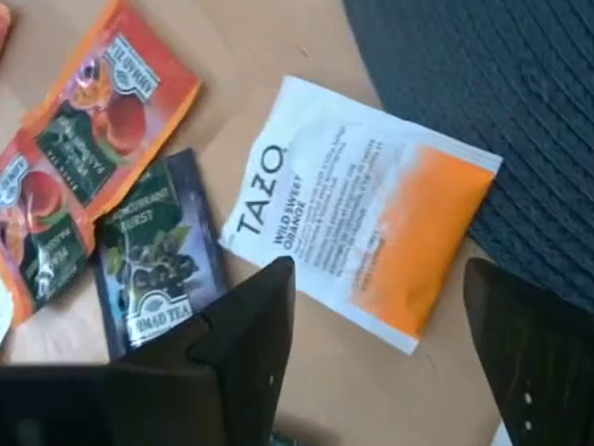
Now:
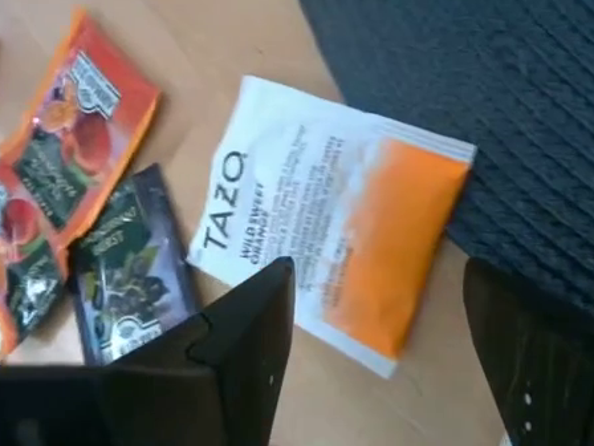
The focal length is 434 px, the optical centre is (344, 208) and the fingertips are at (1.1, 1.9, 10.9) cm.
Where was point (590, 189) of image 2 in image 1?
[593, 203]
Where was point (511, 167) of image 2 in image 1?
[527, 179]
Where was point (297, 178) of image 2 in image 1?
[336, 174]
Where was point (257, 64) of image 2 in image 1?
[300, 65]
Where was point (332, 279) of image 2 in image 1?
[363, 266]
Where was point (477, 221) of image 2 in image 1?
[496, 223]
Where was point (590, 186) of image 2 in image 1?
[593, 201]
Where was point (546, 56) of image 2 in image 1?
[565, 87]
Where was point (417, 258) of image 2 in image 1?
[442, 252]
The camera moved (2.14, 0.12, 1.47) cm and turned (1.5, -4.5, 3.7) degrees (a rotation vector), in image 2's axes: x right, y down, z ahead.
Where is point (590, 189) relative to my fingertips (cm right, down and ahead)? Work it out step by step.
In image 1: (593, 203)
Lens distortion: small
With the camera's turn undone = (593, 203) rotated by (-1.5, 4.5, -3.7) degrees = (640, 196)
Disparity in x = 640 - 590 = 50 px
Pixels from centre = 640 - 344 = 296 px
Depth = (focal length · move right - pixels from centre · move ahead) / disparity = (434 · 2.14 - 296 · 1.47) / 50 = (928.76 - 435.12) / 50 = 493.64 / 50 = 9.9 cm
Right of the camera = (x - centre x) · depth / focal length = (590 - 344) · 9.9 / 434 = 5.6 cm
Down from the camera = (y - centre y) · depth / focal length = (189 - 208) · 9.9 / 434 = -0.4 cm
Offset = (right, down, depth) - fingertips = (5.6, -0.4, 9.9) - (1.1, 1.9, 10.9) = (4.5, -2.3, -1.0) cm
Would the fingertips close on that exact spot? no
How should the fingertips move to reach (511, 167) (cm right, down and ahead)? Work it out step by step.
In image 1: (527, 179)
Lens distortion: small
With the camera's turn undone = (527, 179) rotated by (-1.5, 4.5, -3.7) degrees = (566, 176)
Disparity in x = 566 - 511 = 55 px
Pixels from centre = 566 - 344 = 222 px
Depth = (focal length · move right - pixels from centre · move ahead) / disparity = (434 · 2.14 - 222 · 1.47) / 55 = (928.76 - 326.34) / 55 = 602.42 / 55 = 11.0 cm
Right of the camera = (x - centre x) · depth / focal length = (511 - 344) · 11.0 / 434 = 4.2 cm
Down from the camera = (y - centre y) · depth / focal length = (167 - 208) · 11.0 / 434 = -1.0 cm
Offset = (right, down, depth) - fingertips = (4.2, -1.0, 11.0) - (1.1, 1.9, 10.9) = (3.1, -2.9, 0.1) cm
Would the fingertips close on that exact spot? no
